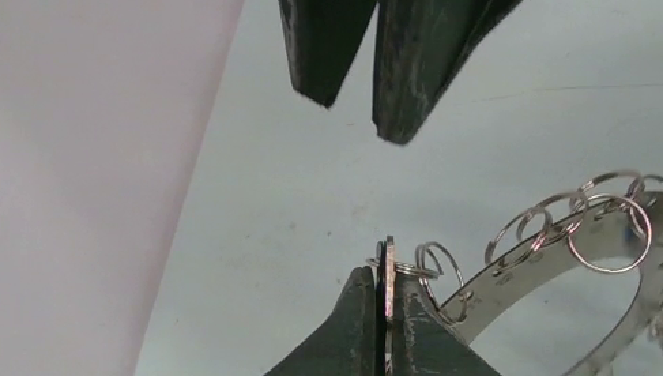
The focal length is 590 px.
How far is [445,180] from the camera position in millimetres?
469

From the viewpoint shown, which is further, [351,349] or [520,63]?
[520,63]

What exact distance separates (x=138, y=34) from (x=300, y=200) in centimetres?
26.8

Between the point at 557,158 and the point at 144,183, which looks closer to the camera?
the point at 557,158

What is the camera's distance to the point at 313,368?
8.5 centimetres

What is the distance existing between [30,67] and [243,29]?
233 millimetres

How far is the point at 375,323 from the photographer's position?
0.10 metres

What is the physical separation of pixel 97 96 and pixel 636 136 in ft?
1.74

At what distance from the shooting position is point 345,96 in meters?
0.57

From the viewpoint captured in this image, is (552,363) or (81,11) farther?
(81,11)

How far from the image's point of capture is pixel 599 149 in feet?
1.27

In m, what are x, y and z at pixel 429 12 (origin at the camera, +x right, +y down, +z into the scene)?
(0.018, -0.031, 0.104)

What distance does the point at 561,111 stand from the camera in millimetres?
414

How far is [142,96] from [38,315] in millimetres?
256

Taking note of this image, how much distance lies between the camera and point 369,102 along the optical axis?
550 millimetres

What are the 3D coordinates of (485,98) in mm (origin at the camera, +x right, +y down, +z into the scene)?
(124, -72, 462)

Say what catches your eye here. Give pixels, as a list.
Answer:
- thin flat silver key (388, 267)
- keyring (522, 274)

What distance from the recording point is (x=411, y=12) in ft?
0.34
